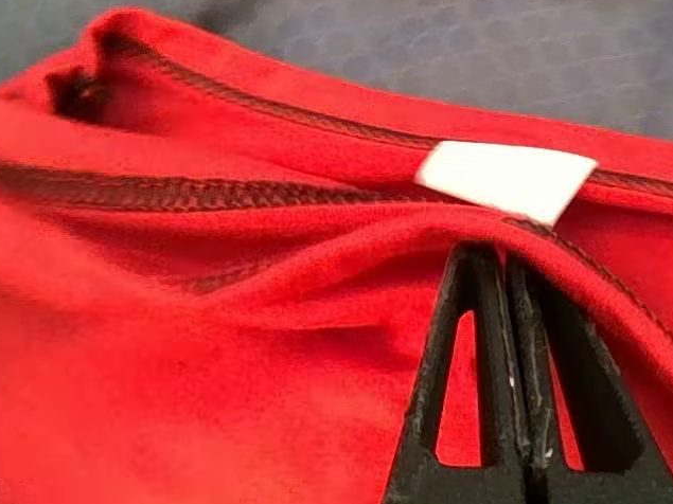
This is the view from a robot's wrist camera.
What's the depth to the garment at <82, 377>? Answer in millimetres. -> 144 millimetres.
What's the depth to the white neck label at <508, 177>? Answer in millimetres. -> 115 millimetres.
What's the depth to point <50, 399>? Answer in millimetres. -> 146 millimetres.
What's the depth to point <351, 485>? Answer in millimetres. -> 127 millimetres.
What's the depth to point <347, 213>? Answer in millimetres. -> 122 millimetres.
What's the depth to point <556, 68>? Answer in millimetres. -> 141 millimetres.
